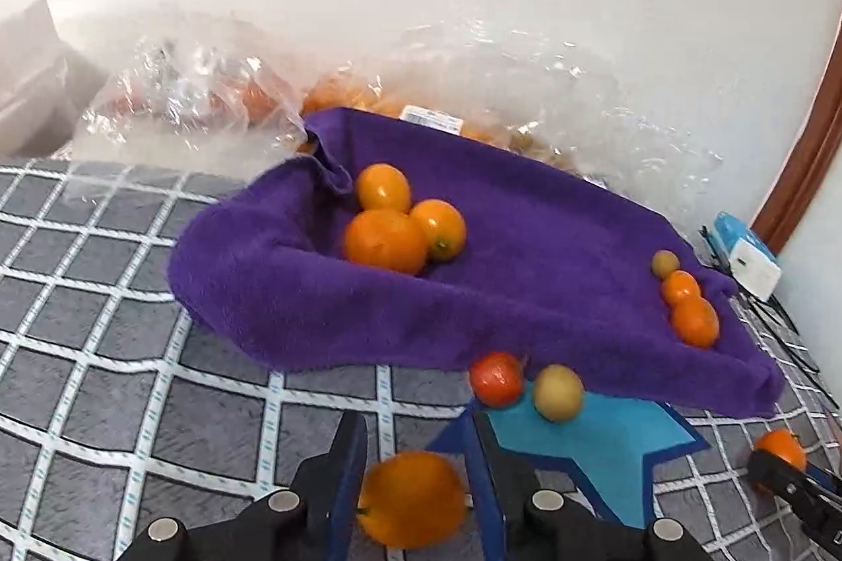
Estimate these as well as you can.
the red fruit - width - 23 mm.
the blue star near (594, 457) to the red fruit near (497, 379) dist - 62 mm.
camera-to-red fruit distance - 159 mm.
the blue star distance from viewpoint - 164 mm.
